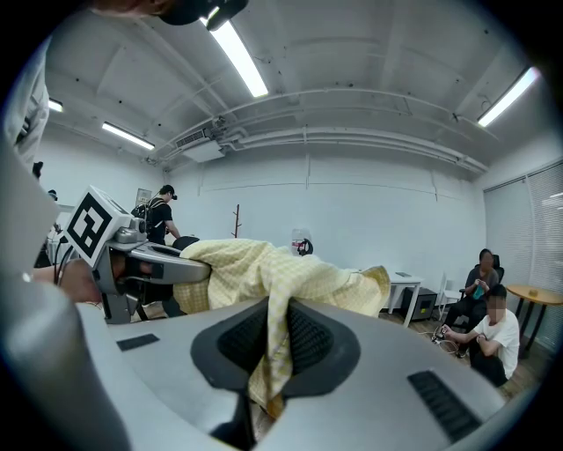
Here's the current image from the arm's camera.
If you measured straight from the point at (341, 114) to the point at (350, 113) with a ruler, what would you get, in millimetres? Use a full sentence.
Taking depth into account, the point at (341, 114) and the point at (350, 113) are 172 mm apart.
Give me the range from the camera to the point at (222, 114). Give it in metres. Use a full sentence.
From the viewpoint of this photo, the point at (222, 114) is 1.483 m away.
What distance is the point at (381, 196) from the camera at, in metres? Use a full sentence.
The point at (381, 196) lies at roughly 1.815 m from the camera.
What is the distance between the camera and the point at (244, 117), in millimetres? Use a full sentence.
Relative to the camera, the point at (244, 117) sits at a depth of 2078 mm.
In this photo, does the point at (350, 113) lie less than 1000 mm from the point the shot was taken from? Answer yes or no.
no
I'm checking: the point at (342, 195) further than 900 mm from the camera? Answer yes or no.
yes
